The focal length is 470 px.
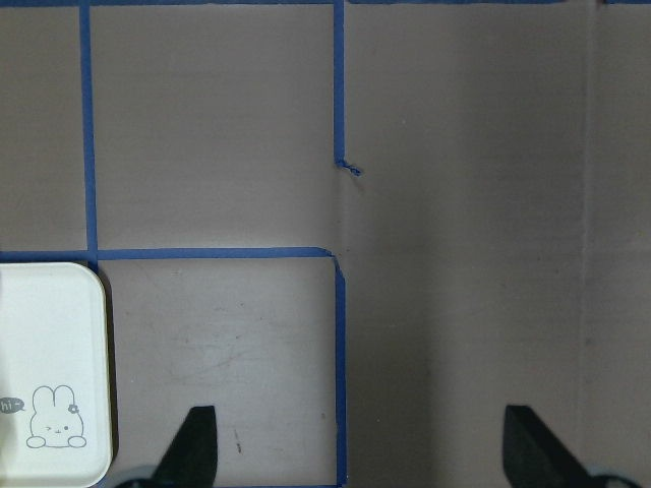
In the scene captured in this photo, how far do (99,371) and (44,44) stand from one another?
1.042ft

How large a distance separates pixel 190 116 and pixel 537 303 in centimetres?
38.3

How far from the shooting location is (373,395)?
0.47 meters

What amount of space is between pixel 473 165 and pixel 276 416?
1.027 feet

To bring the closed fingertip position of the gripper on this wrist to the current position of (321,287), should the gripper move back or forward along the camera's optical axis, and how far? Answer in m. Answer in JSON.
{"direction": "forward", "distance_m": 0.299}

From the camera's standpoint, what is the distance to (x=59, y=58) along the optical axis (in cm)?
44.3

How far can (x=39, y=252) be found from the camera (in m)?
0.45

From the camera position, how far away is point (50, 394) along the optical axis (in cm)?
46.0

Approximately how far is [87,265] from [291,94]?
10.12 inches

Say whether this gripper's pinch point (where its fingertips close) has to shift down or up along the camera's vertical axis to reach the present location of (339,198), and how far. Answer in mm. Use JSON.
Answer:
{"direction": "up", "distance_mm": 102}

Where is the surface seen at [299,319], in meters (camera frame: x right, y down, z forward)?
(-0.030, 0.075, 0.461)

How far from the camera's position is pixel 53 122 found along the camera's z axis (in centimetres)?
44.7

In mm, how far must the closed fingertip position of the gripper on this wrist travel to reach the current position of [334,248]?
302

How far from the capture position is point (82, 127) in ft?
1.47

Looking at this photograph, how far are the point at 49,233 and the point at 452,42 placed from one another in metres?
0.43

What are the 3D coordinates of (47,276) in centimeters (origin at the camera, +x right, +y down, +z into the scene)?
(-27.2, 3.1, 45.3)

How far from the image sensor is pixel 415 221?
457 millimetres

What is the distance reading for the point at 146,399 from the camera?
18.24 inches

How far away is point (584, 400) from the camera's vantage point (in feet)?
1.54

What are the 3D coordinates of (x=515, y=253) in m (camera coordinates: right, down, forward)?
(0.181, 0.010, 0.460)

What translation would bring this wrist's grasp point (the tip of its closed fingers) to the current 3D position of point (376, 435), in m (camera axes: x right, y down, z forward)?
(0.035, 0.133, 0.308)

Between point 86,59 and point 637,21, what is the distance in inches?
20.74
